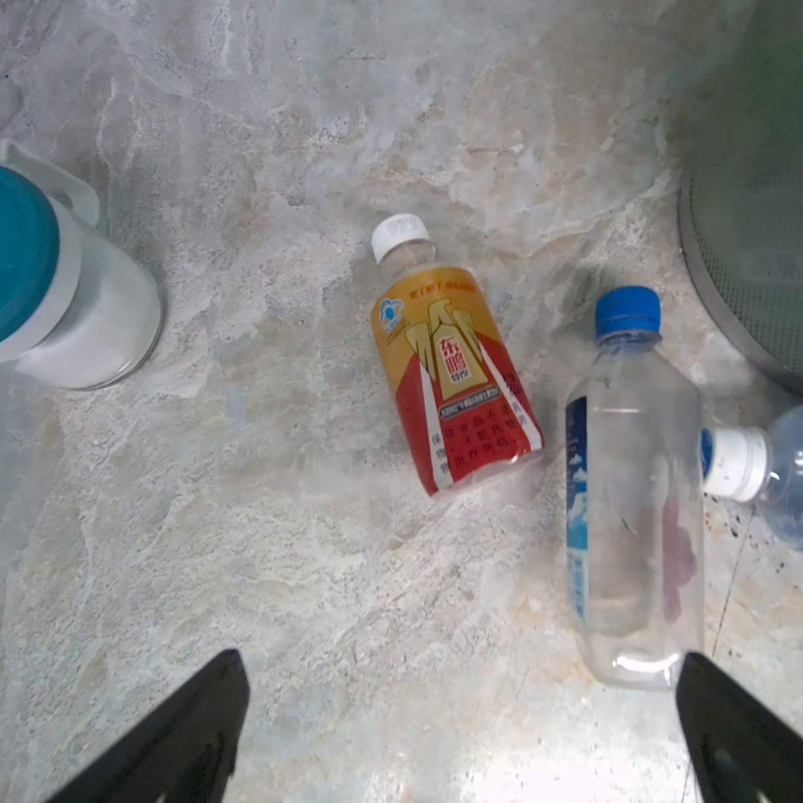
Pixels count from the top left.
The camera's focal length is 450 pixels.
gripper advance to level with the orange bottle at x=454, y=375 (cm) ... 12.0
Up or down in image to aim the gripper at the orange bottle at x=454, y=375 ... up
